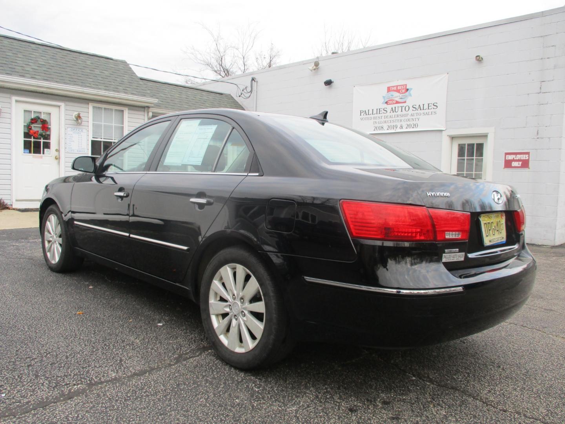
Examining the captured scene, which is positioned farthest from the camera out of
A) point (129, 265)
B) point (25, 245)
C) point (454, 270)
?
point (25, 245)

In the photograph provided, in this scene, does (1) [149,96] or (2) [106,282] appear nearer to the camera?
(2) [106,282]

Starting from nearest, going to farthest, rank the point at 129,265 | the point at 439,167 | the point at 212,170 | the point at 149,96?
1. the point at 212,170
2. the point at 129,265
3. the point at 439,167
4. the point at 149,96

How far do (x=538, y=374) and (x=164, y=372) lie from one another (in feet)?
7.01

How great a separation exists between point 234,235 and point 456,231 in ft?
3.73

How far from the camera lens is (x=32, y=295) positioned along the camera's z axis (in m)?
3.67

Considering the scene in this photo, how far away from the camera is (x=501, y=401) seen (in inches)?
86.9

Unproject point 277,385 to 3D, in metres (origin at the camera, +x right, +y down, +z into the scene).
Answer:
(-0.03, 0.91, 2.28)

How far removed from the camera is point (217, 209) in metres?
2.56

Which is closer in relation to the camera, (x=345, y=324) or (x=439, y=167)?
(x=345, y=324)

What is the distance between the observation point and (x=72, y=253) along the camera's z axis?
4188mm

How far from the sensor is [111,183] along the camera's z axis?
354cm

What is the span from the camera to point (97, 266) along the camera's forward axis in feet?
15.7

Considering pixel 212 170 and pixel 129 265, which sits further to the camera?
pixel 129 265

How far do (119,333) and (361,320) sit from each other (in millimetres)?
1734

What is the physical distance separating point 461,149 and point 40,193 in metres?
9.56

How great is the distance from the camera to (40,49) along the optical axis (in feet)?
35.2

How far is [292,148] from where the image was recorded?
2.45m

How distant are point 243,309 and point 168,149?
1.45 meters

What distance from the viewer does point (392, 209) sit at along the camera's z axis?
194 cm

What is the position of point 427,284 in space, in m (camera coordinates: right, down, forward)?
(0.63, 0.31, 1.90)

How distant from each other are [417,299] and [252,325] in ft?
2.97

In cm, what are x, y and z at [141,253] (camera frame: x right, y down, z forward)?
(-102, 30, 315)
